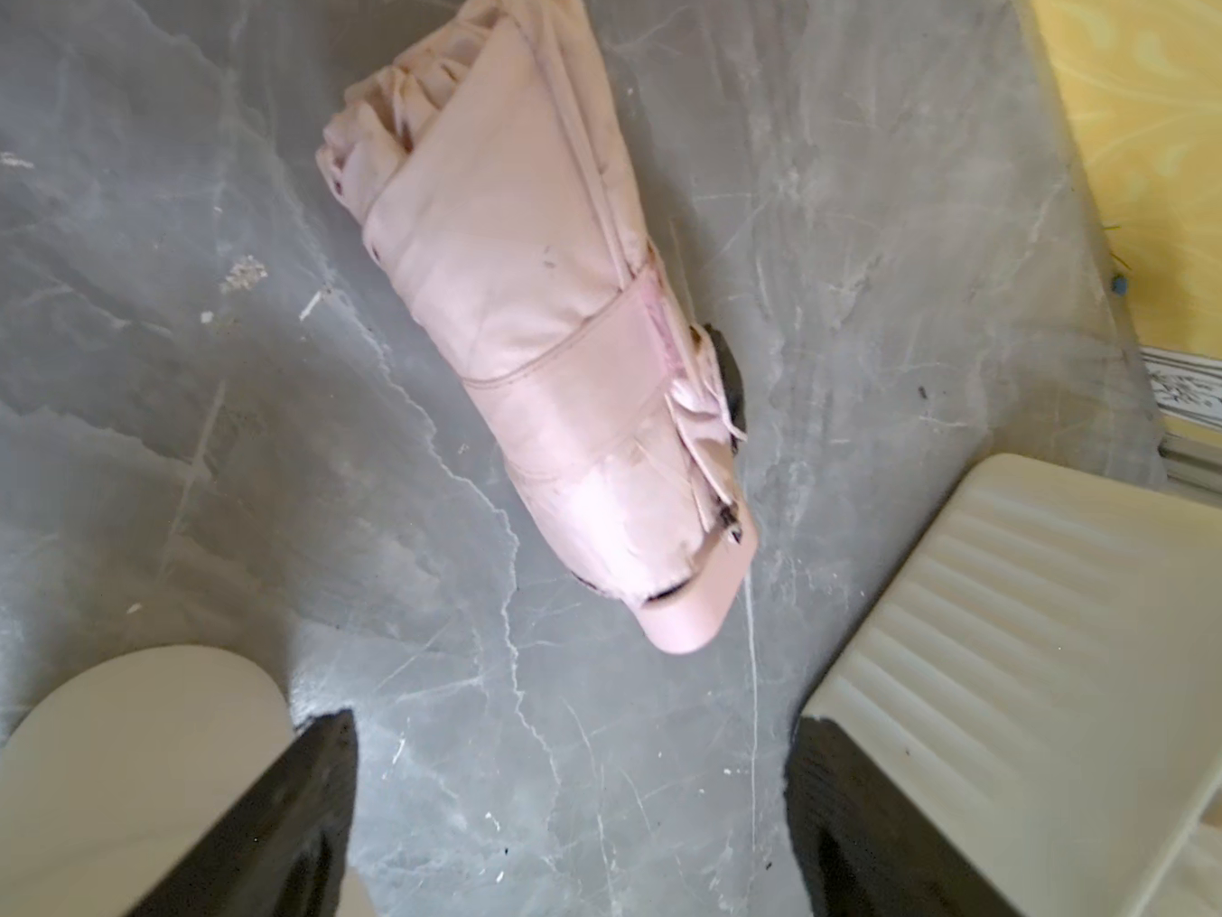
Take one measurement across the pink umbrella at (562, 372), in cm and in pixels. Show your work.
Real size ≈ 16.2 cm
Edge pixels: (431, 34), (670, 651)
Size in the image = √((670 − 431)² + (651 − 34)²) = 662 px
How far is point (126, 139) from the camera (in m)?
0.127
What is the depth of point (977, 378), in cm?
32.5
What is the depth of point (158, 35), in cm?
12.4
